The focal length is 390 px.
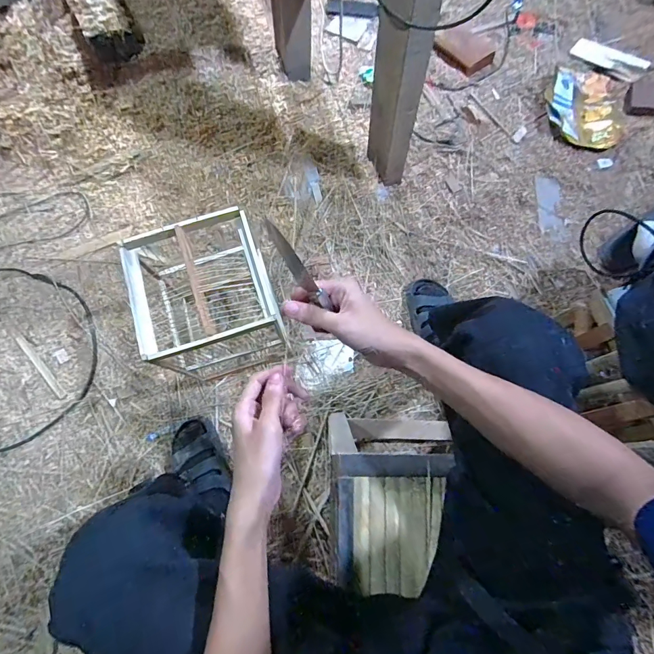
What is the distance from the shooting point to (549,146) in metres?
1.156

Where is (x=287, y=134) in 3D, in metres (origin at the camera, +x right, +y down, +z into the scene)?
(-0.115, -0.553, 1.100)

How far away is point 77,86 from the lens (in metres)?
1.046

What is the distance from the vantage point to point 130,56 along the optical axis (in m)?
1.068

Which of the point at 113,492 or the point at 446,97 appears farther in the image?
the point at 446,97

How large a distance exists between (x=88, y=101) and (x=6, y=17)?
0.409 meters

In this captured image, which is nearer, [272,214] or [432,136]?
[272,214]

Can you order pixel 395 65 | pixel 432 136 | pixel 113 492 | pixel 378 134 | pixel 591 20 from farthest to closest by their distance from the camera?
pixel 591 20
pixel 432 136
pixel 378 134
pixel 113 492
pixel 395 65

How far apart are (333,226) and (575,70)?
0.969 metres

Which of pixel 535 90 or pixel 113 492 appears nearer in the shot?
pixel 113 492

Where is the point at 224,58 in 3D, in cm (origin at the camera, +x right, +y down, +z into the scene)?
(-30.6, -79.8, 112.8)

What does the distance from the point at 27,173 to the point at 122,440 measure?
811 mm

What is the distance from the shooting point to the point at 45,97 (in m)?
1.052

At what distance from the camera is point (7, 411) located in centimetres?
90.9

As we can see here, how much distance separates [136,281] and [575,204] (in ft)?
3.791

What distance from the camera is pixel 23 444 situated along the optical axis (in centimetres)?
88.8

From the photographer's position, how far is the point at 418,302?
0.997m

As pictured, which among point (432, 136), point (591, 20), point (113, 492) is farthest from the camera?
point (591, 20)

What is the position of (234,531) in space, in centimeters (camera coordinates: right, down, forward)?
(-8.4, 18.5, 35.9)

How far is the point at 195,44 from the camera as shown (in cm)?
111.2

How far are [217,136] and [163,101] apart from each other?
0.184m

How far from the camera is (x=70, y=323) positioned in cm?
97.8

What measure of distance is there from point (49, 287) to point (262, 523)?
96.8 cm
